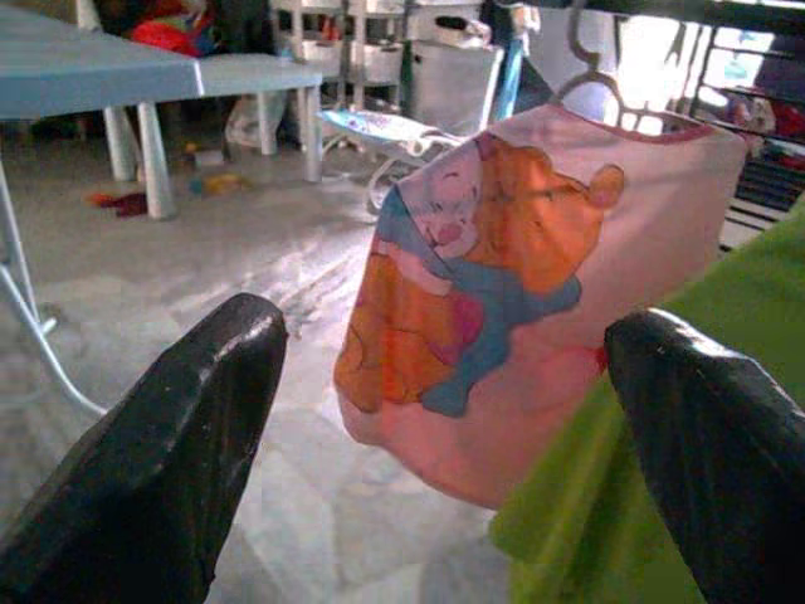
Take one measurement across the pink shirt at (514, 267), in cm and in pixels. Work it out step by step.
Real size ≈ 43.7 cm
Edges: (363, 442), (632, 132)
Size in pixels = √((632 - 363)² + (442 - 132)²) = 410 px
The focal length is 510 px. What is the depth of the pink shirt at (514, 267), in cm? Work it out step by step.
Distance = focal length × real size / size in pixels = 510 × 43.7 / 410 = 54.4 cm
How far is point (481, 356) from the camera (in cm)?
54.6
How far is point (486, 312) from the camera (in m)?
0.53
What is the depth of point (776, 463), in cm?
6.2
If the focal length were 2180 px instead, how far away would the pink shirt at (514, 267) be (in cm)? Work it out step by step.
Distance = focal length × real size / size in pixels = 2180 × 43.7 / 410 = 232.4 cm
